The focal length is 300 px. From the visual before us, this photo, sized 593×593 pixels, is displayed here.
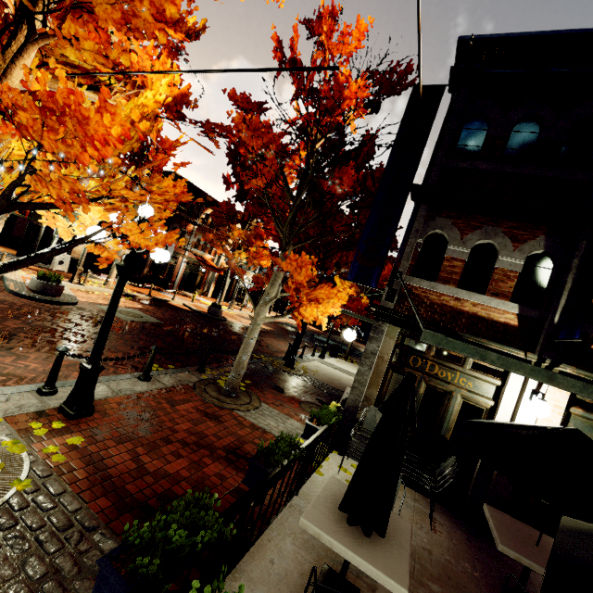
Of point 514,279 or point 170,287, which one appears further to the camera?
point 170,287

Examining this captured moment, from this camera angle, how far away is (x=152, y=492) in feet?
12.9

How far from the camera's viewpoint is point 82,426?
15.5ft

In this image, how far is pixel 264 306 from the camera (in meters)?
7.77

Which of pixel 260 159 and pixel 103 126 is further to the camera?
pixel 260 159

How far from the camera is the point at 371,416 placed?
639 centimetres

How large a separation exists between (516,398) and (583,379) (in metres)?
1.10

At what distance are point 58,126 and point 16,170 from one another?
111 cm

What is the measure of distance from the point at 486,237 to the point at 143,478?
7.51 meters

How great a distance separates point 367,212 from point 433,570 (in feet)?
25.4

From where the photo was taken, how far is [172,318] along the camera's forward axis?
15.7m

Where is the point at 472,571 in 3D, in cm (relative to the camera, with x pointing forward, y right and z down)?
(449, 266, 416)

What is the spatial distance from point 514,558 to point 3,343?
10.3 meters

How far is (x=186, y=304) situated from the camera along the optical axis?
832 inches

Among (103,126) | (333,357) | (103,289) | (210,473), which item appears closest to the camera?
(103,126)

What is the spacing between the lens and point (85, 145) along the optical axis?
2.25m

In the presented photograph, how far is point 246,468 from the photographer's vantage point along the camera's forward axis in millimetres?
5109

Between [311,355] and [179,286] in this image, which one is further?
[179,286]

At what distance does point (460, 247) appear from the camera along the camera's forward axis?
641cm

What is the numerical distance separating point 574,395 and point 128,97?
29.5ft

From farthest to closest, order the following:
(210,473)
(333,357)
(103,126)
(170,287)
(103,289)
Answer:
(170,287) → (333,357) → (103,289) → (210,473) → (103,126)

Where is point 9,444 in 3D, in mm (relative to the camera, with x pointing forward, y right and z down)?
(3865, -3738, 1927)

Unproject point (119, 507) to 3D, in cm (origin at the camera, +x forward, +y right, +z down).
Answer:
(356, -213, 253)
